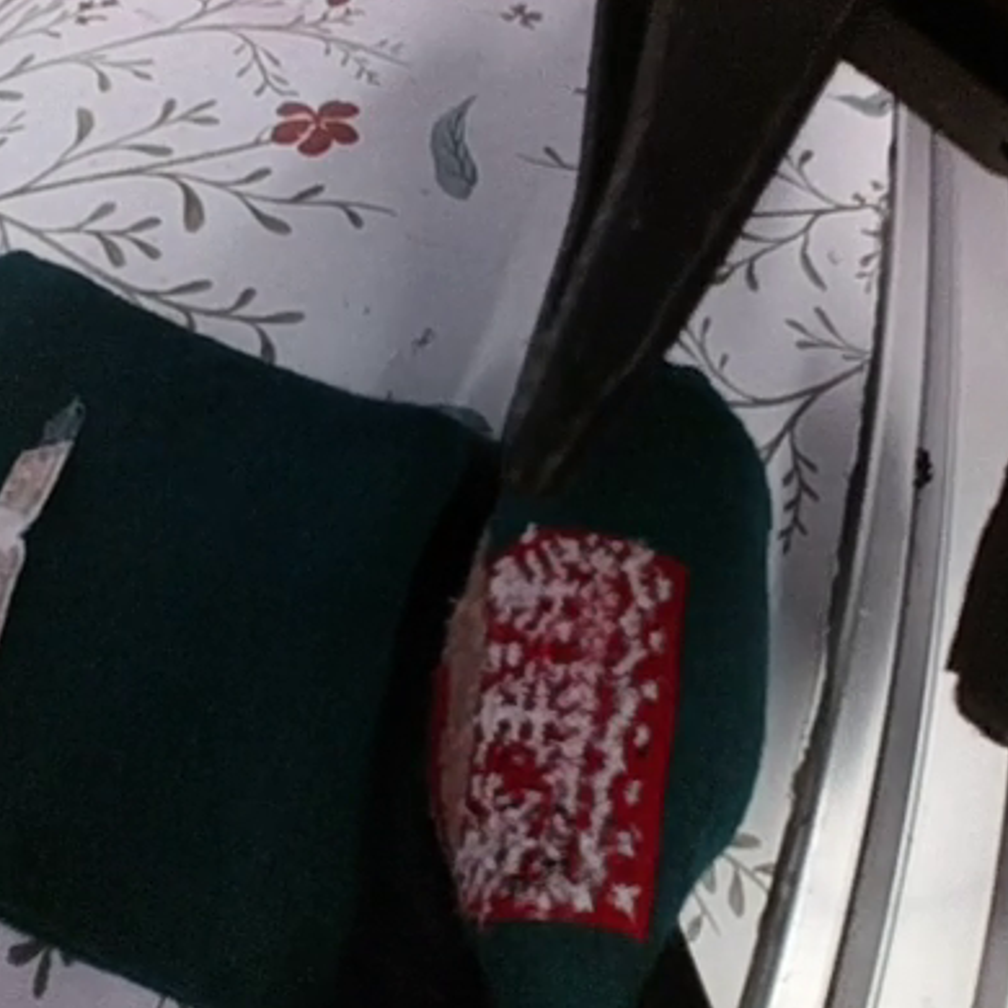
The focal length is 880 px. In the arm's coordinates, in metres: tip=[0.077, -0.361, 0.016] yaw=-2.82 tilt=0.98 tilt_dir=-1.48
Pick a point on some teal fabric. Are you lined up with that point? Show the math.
Teal fabric: pixel (177, 794)
Spot straight below the gripper: (538, 931)
Error right in the image ≈ -0.047 m
Error up in the image ≈ 0.014 m
Image right, in the arm's axes = (cos(yaw), sin(yaw)) = (cos(-2.82), sin(-2.82)) = (-0.949, -0.316)
Image up, in the arm's axes = (-sin(yaw), cos(yaw)) = (0.316, -0.949)
Move = error right · image right + error up · image up = -0.047 · (-0.949, -0.316) + 0.014 · (0.316, -0.949) = (0.049, 0.002) m
Goal = tip + move = (0.077, -0.361) + (0.049, 0.002) = (0.126, -0.359) m
Length of the move = √(0.049² + 0.002²) = 0.049 m
Lined up (within 0.02 m)? 0.049 ≥ 0.02, so no
